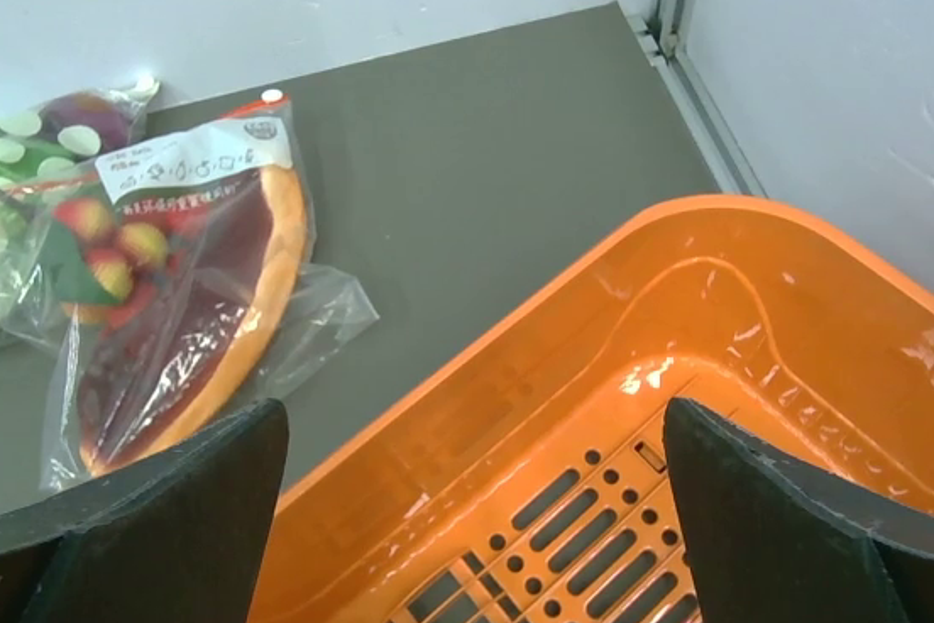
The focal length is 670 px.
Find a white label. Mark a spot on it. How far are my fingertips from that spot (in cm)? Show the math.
Where the fingertips would meet: pixel (473, 412), depth ≈ 14.9 cm
White label: pixel (222, 148), depth ≈ 46.8 cm
Forward = object depth - fingertip depth = 46.8 - 14.9 = 31.9 cm
Right of the fingertips ≈ -18.7 cm
Down from the fingertips ≈ -14.4 cm
Total distance = sqrt(forward^2 + right^2 + down^2) = sqrt(31.9^2 + (-18.7)^2 + (-14.4)^2) = 39.7 cm
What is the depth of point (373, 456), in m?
0.285
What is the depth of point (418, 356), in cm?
46.8
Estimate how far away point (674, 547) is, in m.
0.379
